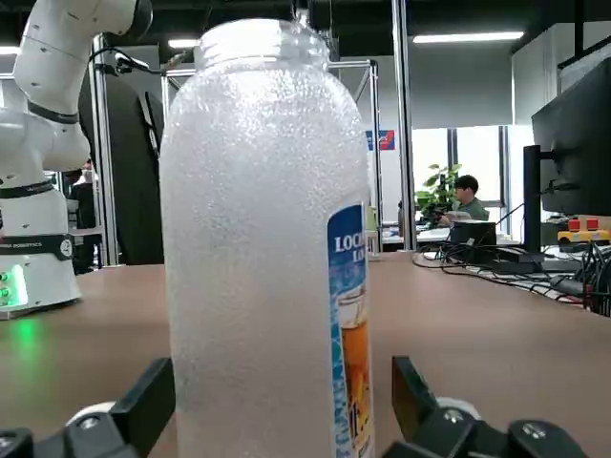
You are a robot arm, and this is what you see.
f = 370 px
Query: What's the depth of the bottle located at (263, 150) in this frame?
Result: 127 mm.
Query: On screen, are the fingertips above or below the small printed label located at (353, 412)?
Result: Above.
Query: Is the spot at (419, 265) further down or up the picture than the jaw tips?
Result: Up.
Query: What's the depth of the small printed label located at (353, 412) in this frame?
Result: 141 mm.
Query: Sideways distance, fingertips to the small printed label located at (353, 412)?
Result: Right 27 mm.
